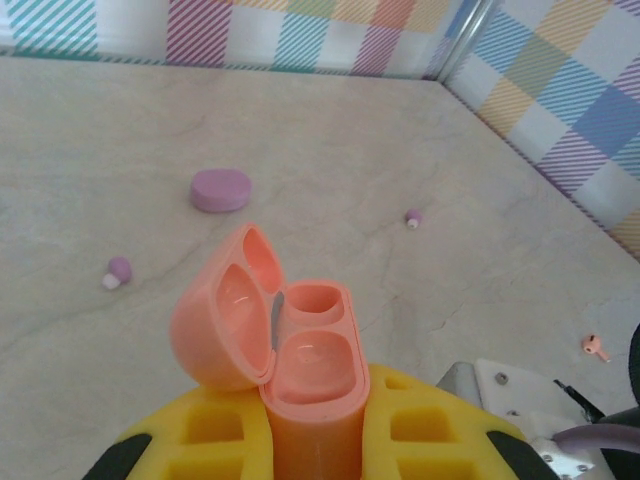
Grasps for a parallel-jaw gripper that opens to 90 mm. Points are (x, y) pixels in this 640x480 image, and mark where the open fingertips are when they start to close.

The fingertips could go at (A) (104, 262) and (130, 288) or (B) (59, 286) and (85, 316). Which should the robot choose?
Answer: A

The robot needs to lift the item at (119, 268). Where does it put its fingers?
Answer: [[92, 272], [144, 281]]

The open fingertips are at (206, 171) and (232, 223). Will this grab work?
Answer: Yes

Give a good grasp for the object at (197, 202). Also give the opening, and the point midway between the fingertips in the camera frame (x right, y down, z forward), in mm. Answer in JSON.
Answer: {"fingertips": [[175, 202], [258, 190]], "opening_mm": 89, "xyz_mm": [-96, -46, 396]}

